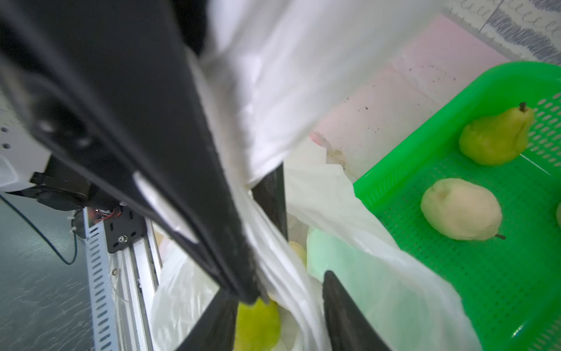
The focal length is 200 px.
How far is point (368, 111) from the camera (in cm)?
36.5
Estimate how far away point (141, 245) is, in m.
0.349
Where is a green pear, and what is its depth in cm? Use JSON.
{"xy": [494, 136], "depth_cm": 25.4}
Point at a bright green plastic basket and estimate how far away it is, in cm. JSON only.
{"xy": [395, 170], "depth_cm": 24.5}
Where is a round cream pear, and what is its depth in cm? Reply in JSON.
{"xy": [460, 209], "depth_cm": 22.7}
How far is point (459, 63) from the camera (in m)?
0.367
